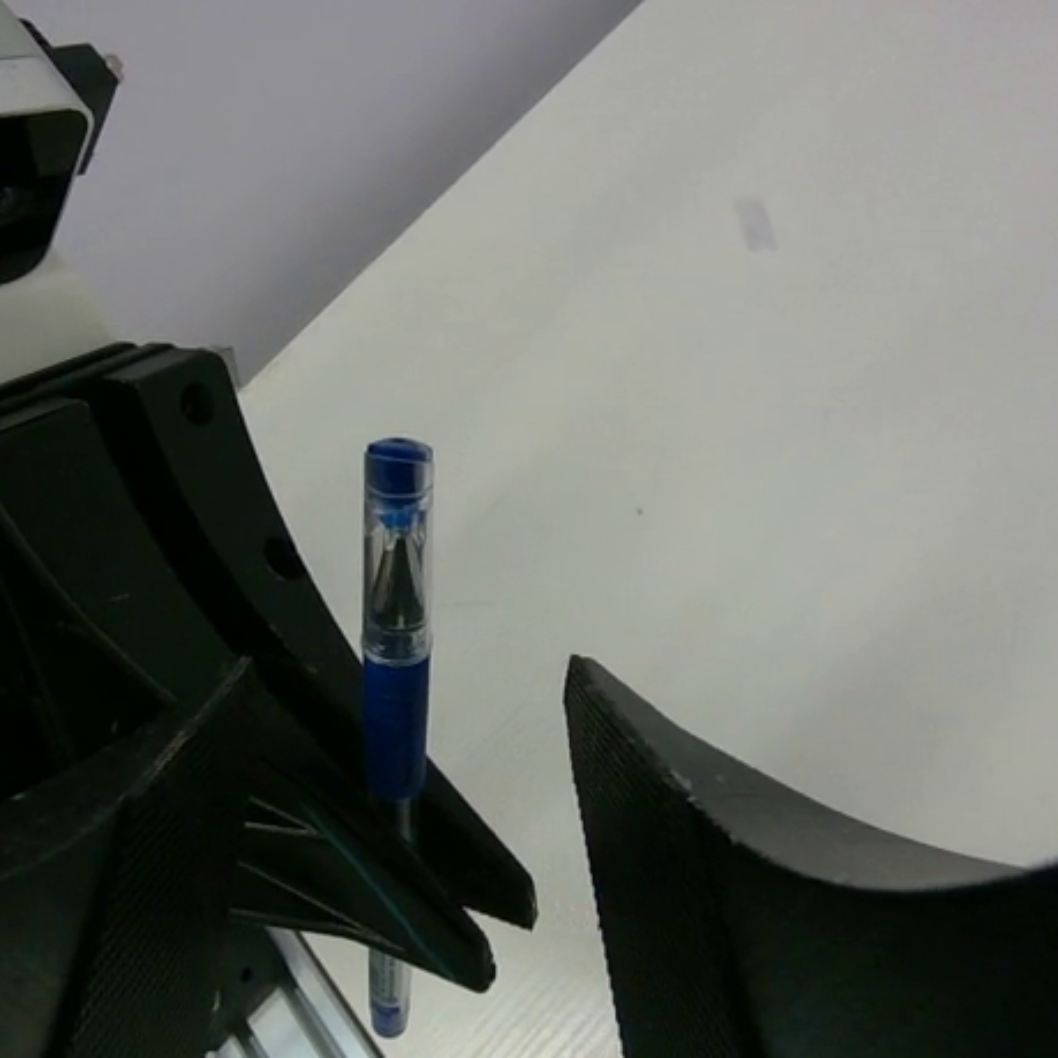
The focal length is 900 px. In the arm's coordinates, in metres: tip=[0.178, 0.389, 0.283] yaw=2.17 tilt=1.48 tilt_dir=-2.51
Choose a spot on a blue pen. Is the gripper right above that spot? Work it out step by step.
Blue pen: at (399, 462)
Going straight down, the gripper lands at: (406, 681)
Offset right in the image ≈ 0.019 m
Offset up in the image ≈ 0.008 m
Image right, in the arm's axes = (cos(yaw), sin(yaw)) = (cos(2.17), sin(2.17)) = (-0.564, 0.826)
Image up, in the arm's axes = (-sin(yaw), cos(yaw)) = (-0.826, -0.564)
Move = offset right × image right + offset up × image up = 0.019 × (-0.564, 0.826) + 0.008 × (-0.826, -0.564) = (-0.017, 0.011) m
New position = tip + move = (0.178, 0.389) + (-0.017, 0.011) = (0.161, 0.400) m
Distance to move = √((-0.017)² + 0.011²) = 0.02025 m
Lined up (within 0.02 m)? 0.02025 ≥ 0.02, so no
